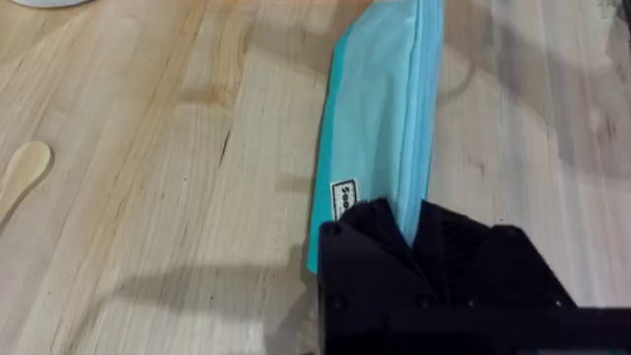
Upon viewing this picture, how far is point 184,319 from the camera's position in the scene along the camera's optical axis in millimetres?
234

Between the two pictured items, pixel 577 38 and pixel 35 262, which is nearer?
pixel 35 262

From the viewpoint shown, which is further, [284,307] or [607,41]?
[607,41]

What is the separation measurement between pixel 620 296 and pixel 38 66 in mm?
486

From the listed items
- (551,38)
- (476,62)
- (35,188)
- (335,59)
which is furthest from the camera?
(551,38)

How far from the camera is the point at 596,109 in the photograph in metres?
0.336

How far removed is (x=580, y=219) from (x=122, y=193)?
0.358 meters

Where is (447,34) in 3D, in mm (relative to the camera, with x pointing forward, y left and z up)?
(348, -130, 143)

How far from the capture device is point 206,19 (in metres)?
0.318

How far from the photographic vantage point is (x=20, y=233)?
0.787ft

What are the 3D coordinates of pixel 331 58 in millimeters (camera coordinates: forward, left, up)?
(319, -17, 109)

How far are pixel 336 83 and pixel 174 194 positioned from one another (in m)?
0.148

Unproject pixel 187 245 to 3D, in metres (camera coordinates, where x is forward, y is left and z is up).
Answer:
(0.250, 0.087, -0.044)

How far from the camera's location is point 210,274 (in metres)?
0.245

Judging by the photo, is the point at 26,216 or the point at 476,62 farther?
the point at 476,62

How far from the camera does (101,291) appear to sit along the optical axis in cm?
23.4

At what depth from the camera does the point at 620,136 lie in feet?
1.079

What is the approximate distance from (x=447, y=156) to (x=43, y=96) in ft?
1.058

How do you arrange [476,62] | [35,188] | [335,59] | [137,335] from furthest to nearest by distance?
[476,62] > [335,59] > [35,188] > [137,335]

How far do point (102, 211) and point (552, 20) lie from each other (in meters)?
0.454

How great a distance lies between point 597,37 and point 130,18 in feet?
1.494

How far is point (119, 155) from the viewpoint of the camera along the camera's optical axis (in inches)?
10.49

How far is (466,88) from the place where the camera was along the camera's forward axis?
1.072 feet
